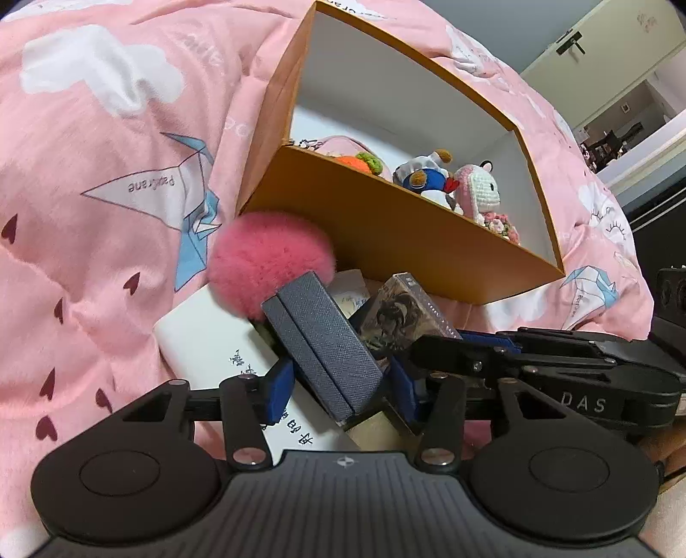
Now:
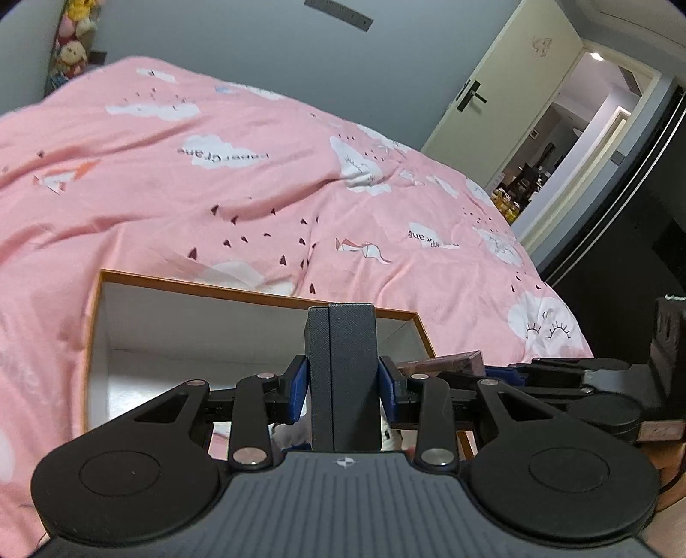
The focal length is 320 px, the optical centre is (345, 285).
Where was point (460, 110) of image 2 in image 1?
[559, 53]
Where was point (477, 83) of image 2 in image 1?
[579, 34]
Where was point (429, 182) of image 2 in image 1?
[522, 97]
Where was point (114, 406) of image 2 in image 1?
hidden
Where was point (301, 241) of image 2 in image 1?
hidden
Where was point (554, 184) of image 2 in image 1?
[633, 157]
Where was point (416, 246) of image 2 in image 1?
hidden
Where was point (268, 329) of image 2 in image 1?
[411, 92]
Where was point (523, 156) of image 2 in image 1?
[610, 123]
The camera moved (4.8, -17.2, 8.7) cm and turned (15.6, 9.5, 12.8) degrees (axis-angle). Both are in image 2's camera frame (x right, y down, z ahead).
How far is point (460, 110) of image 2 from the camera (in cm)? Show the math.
Match in image 1: (559, 53)
Lens distortion: too large to triangulate
Depth ≈ 183.3 cm
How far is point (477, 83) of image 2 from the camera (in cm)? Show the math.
Match in image 1: (579, 34)
Lens distortion: too large to triangulate
Depth ≈ 169.0 cm
